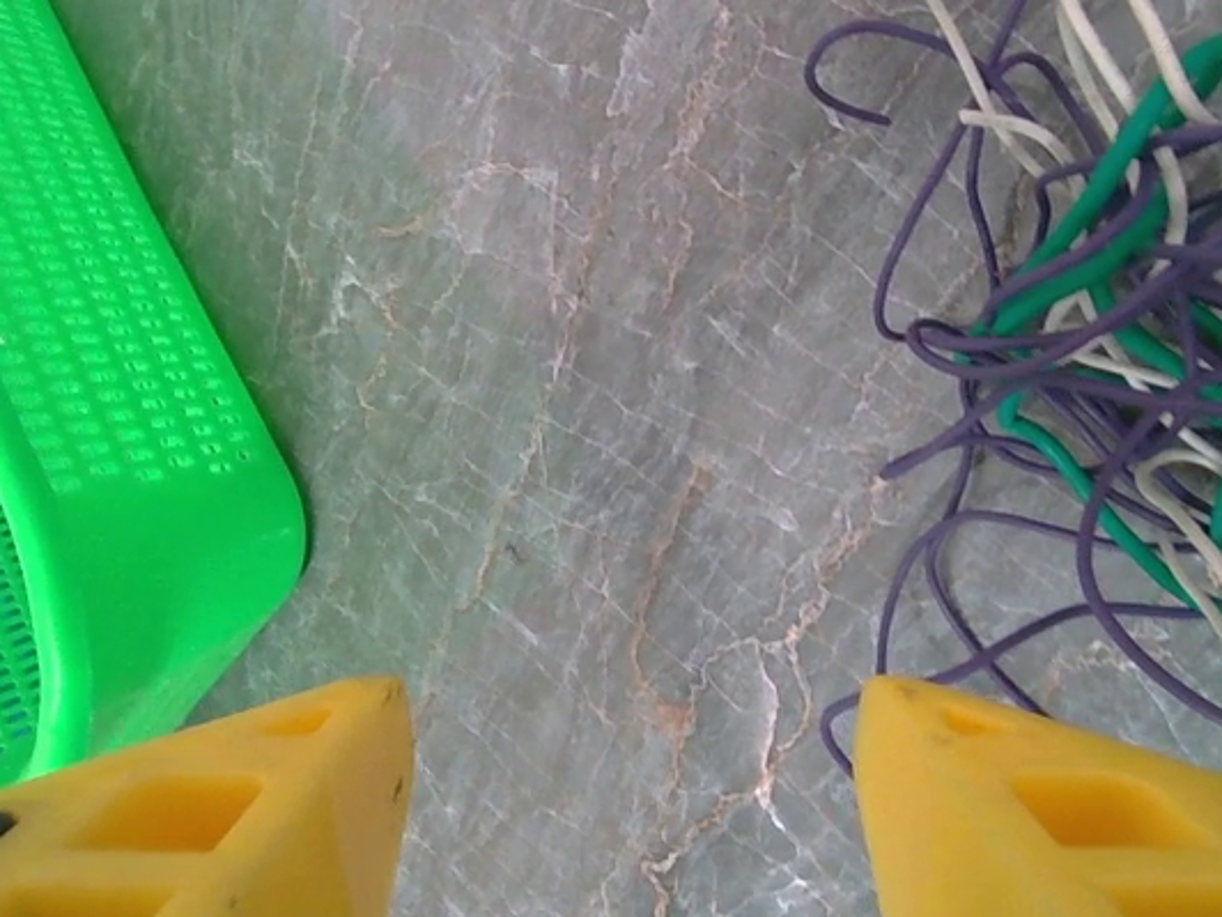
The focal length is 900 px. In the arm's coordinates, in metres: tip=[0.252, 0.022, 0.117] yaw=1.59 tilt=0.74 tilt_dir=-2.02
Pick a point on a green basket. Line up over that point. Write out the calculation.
Green basket: at (97, 518)
Spot straight below the gripper: (972, 498)
Gap right in the picture ≈ -0.196 m
Gap up in the picture ≈ -0.021 m
Picture right, in the arm's axes = (cos(yaw), sin(yaw)) = (cos(1.59), sin(1.59)) = (-0.019, 1.000)
Picture up, in the arm's axes = (-sin(yaw), cos(yaw)) = (-1.000, -0.019)
Move = gap right · picture right + gap up · picture up = -0.196 · (-0.019, 1.000) + (-0.021) · (-1.000, -0.019) = (0.025, -0.196) m
Goal = tip + move = (0.252, 0.022) + (0.025, -0.196) = (0.277, -0.174) m
Distance to move = √(0.025² + (-0.196)²) = 0.198 m
Lined up before moving (within 0.02 m)? 0.198 ≥ 0.02, so no
